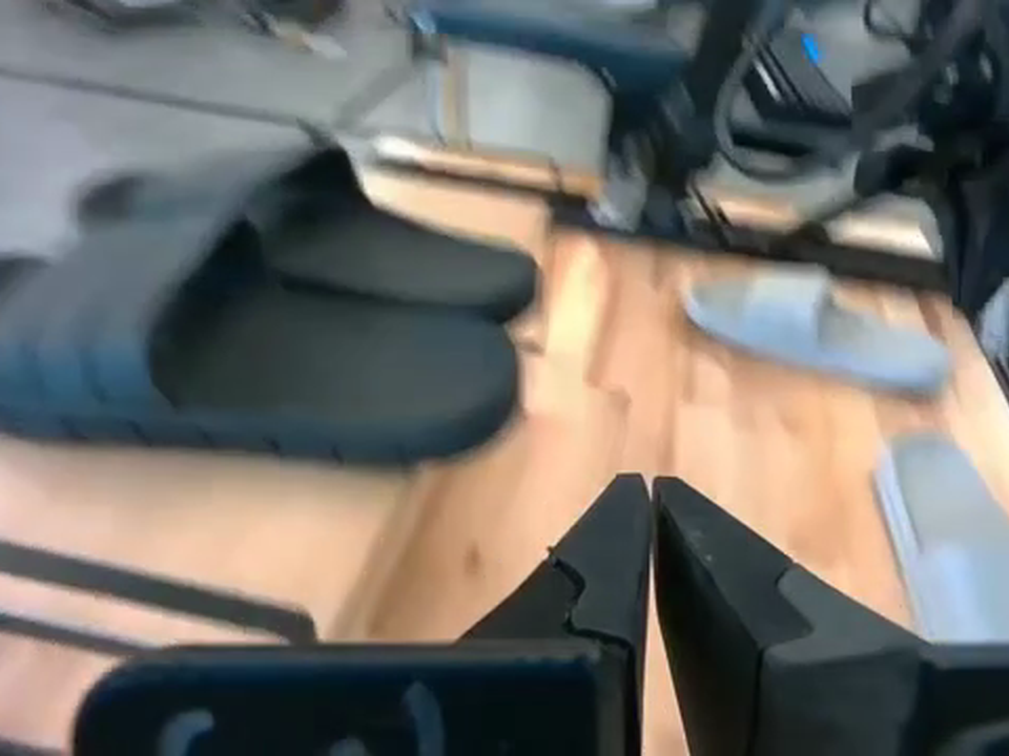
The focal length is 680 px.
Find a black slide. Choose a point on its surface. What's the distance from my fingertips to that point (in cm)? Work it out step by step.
Where the fingertips would meet: at (651, 503), depth ~ 11.0 cm
Black slide: at (341, 244), depth ~ 39.3 cm
Ahead = object depth - fingertip depth = 39.3 - 11.0 = 28.3 cm
Right of the fingertips ~ -15.3 cm
Down from the fingertips ~ -10.0 cm
Distance = sqrt(ahead**2 + right**2 + down**2) = sqrt(28.3**2 + (-15.3)**2 + (-10.0)**2) = 33.7 cm
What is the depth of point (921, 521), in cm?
47.4
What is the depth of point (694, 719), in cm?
7.9
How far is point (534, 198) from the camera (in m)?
0.836
